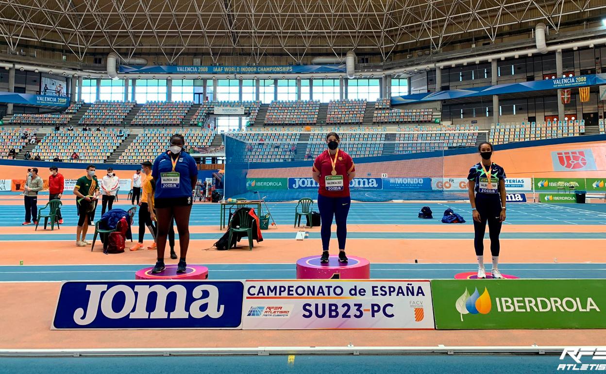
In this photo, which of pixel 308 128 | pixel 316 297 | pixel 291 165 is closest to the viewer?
pixel 316 297

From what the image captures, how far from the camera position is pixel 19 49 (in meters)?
42.5

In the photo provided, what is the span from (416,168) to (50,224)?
18.3 metres

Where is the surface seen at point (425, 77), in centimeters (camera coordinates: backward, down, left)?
(-4362, -1236, -1384)

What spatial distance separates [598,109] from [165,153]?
44.0 meters

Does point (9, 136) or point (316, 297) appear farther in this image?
point (9, 136)

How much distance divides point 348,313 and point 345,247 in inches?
185

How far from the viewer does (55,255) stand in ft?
23.4

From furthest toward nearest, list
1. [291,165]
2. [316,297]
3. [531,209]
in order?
[291,165] → [531,209] → [316,297]

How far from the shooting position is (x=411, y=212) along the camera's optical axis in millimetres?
16953

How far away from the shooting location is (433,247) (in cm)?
804

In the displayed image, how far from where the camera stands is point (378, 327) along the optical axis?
3.32 metres

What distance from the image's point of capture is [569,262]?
20.9 ft

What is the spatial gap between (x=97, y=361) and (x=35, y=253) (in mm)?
5863

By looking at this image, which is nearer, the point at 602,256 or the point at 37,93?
the point at 602,256

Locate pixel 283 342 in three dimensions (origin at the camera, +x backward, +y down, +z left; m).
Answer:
(-3.10, 1.25, 0.15)

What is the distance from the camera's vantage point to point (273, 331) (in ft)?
10.9

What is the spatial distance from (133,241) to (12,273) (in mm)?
3355

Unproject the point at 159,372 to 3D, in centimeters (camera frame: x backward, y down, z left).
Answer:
(-260, 125, 96)

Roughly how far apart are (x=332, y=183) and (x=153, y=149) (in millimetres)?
33416

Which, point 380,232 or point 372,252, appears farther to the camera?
point 380,232

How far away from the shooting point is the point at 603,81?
32875 millimetres

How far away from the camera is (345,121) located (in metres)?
41.2
